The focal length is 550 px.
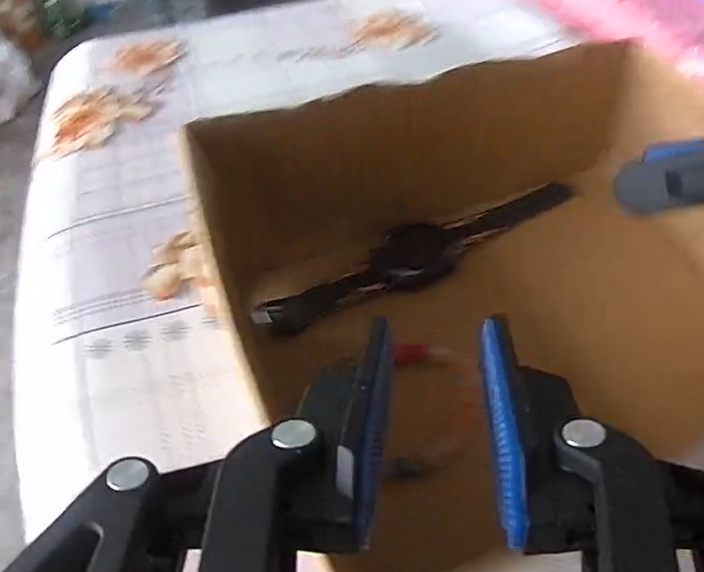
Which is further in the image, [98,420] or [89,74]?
[89,74]

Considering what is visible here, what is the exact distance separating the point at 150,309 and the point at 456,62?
1.230 feet

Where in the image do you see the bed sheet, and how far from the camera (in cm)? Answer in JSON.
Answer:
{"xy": [276, 43], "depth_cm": 53.8}

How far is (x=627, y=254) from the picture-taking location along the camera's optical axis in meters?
0.326

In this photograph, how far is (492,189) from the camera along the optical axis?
0.351 meters

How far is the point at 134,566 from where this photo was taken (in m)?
0.062

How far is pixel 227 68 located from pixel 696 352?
474mm

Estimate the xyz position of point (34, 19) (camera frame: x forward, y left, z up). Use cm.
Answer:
(149.2, 114.9, 84.3)

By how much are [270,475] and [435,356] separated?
0.707ft

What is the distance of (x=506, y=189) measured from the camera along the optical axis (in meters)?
0.356

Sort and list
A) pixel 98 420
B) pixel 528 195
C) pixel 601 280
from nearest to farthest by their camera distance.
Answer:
pixel 98 420
pixel 601 280
pixel 528 195

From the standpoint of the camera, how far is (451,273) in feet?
1.053

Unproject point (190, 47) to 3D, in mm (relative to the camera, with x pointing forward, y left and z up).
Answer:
(536, 185, 251)

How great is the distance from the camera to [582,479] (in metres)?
0.072

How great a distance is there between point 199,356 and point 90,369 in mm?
66

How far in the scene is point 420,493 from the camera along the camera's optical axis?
0.786 ft

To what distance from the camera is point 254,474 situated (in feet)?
0.250

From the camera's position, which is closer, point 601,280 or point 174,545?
point 174,545
